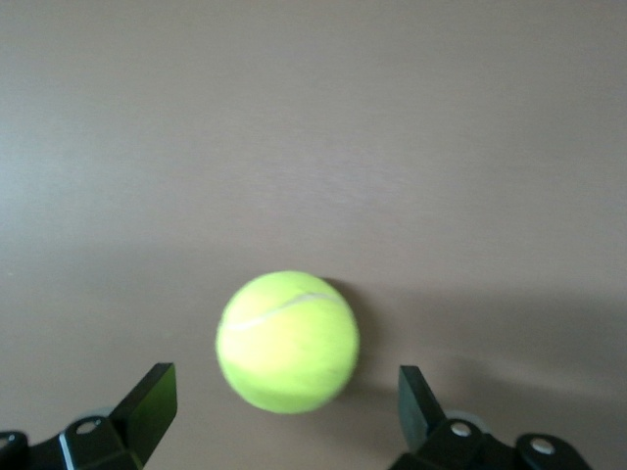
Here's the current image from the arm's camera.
dist the surface at x=167, y=117 to the surface at x=397, y=313:
189 mm.
sensor-to-surface at x=167, y=117 distance:
247 mm.
distance camera to the surface at x=286, y=427:
215 mm.
nearest to cam (the surface at x=202, y=70|the surface at x=397, y=313):
The surface at x=397, y=313.
spatial distance the surface at x=76, y=101 to the surface at x=562, y=430:
357 mm.
the surface at x=76, y=101 or the surface at x=562, y=430 farther away:
The surface at x=76, y=101.
the surface at x=425, y=203 distance from lens:
195 mm.
